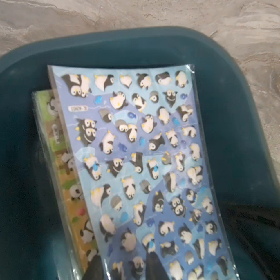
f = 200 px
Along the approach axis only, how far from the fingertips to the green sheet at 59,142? That'd be 1.6 in.
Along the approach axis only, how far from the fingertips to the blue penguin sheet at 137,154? That'd be 1.8 in.
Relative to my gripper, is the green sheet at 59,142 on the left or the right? It's left for the green sheet at 59,142.
